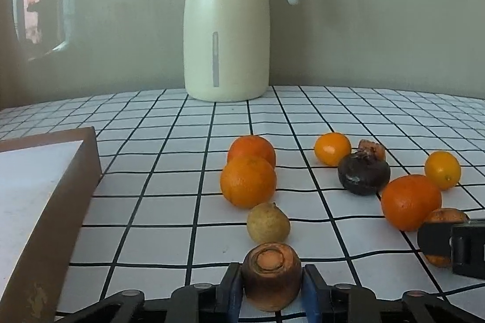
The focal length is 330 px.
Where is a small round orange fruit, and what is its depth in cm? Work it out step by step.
Position in the image: (247, 180)
Edge pixels: (220, 181), (276, 181)
Span in the image = 276 - 220 = 56 px
Actual span ≈ 3.9 cm
Distance from the camera = focal length · actual span / span in the image = 330 · 3.9 / 56 = 23.0 cm
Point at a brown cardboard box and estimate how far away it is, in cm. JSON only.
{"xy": [20, 222], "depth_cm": 19.9}
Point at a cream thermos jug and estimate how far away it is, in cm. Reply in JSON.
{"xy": [227, 17], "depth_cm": 40.0}
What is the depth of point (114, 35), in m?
0.50
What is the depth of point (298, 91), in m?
0.53
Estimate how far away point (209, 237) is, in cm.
20.6
